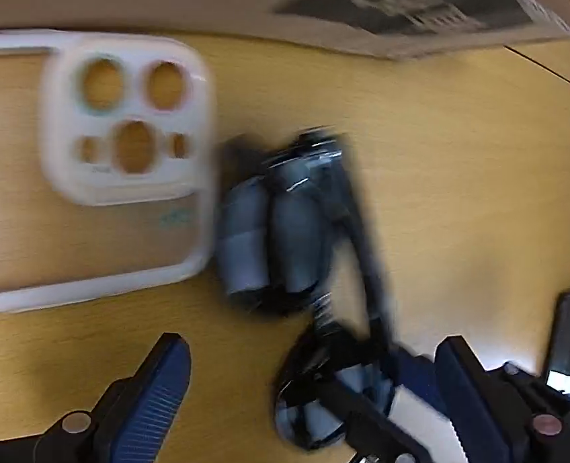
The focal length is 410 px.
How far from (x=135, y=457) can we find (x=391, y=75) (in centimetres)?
18.0

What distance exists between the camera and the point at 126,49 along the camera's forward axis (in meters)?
0.104

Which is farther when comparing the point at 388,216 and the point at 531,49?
the point at 531,49

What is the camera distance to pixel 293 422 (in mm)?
149

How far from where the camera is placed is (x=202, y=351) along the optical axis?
0.141 meters

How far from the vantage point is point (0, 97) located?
9.4 centimetres

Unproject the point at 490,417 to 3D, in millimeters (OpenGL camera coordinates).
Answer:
(43, -40, -74)

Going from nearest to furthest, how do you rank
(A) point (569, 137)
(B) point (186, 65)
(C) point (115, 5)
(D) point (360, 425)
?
(C) point (115, 5), (B) point (186, 65), (D) point (360, 425), (A) point (569, 137)

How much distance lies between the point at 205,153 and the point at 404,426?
0.188 m

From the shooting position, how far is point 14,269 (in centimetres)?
10.2

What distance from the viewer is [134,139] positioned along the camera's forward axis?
113 millimetres

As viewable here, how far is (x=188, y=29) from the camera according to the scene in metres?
0.120

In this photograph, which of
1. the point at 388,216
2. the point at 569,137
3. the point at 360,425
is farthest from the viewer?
the point at 569,137

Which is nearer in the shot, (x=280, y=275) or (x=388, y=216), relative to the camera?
(x=280, y=275)

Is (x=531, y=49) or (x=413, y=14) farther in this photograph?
(x=531, y=49)

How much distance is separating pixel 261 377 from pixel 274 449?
0.127 feet

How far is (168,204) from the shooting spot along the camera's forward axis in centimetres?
12.5

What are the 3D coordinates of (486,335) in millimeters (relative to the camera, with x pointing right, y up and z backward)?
(141, -74, -259)

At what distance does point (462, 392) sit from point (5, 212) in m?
0.132

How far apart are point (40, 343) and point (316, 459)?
0.136m

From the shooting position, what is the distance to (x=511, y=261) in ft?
0.875

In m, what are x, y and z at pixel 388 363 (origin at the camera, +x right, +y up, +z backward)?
(0.042, -0.054, -0.160)

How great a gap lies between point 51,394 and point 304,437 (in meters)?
0.097
